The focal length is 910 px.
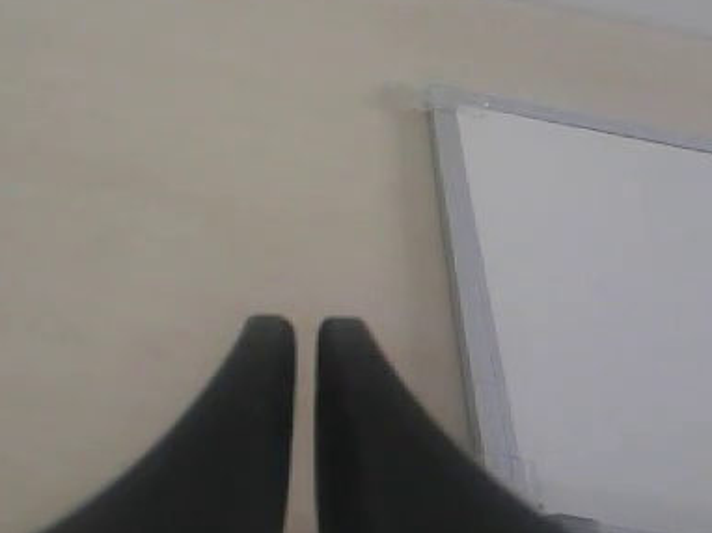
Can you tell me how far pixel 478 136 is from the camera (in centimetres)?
49.9

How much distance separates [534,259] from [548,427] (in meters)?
0.096

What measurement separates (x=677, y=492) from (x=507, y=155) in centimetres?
20.1

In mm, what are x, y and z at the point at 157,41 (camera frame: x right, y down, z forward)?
(-110, -124, 494)

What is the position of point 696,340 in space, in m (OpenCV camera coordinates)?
(0.149, 0.031, 0.417)

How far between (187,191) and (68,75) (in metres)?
0.103

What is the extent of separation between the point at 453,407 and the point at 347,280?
7.2cm

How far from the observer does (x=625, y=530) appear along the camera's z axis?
334 mm

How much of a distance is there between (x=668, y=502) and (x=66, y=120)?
0.993ft

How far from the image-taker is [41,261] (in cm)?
36.0

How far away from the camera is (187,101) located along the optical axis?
0.460m

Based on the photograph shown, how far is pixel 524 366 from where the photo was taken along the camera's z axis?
0.380m

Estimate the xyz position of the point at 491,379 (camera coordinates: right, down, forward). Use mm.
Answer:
(53, 44, 370)

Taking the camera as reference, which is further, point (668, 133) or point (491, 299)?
point (668, 133)

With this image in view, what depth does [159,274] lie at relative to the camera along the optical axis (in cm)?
36.9

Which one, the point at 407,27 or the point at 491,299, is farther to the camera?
the point at 407,27

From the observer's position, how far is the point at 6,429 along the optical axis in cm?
30.5

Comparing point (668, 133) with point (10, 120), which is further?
point (668, 133)

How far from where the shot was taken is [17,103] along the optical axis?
42.8 cm

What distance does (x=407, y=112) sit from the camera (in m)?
0.500

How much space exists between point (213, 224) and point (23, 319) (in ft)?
0.305
